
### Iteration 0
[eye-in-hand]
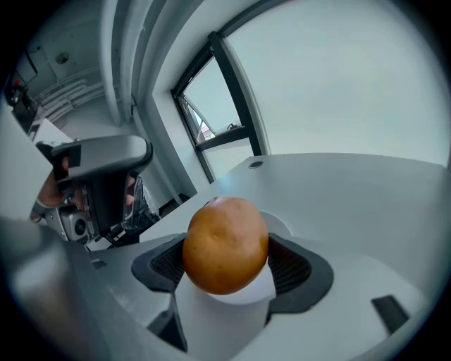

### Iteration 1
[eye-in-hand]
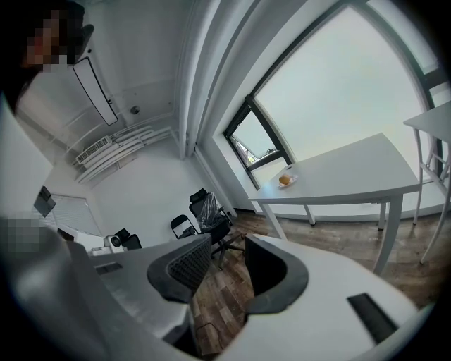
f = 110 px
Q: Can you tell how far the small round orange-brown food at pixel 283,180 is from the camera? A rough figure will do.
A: It's about 61 cm away.
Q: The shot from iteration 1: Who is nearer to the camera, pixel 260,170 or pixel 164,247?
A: That's pixel 164,247.
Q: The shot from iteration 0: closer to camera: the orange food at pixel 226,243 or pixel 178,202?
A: The orange food at pixel 226,243 sits closer.
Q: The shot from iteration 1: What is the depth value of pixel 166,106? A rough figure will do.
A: About 217 cm.
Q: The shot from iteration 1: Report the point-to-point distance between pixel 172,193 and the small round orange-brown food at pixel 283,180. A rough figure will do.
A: Around 248 cm.
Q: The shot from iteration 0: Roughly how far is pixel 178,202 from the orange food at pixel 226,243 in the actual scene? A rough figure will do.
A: About 215 cm apart.
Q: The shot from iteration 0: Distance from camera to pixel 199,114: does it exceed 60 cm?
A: yes
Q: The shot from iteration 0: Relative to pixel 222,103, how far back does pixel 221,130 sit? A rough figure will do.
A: Roughly 38 cm.
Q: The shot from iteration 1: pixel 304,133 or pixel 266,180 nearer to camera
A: It's pixel 304,133.
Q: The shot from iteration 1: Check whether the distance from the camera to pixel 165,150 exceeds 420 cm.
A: no
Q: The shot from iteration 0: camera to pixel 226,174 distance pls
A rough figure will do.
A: The camera is 46 cm from pixel 226,174.
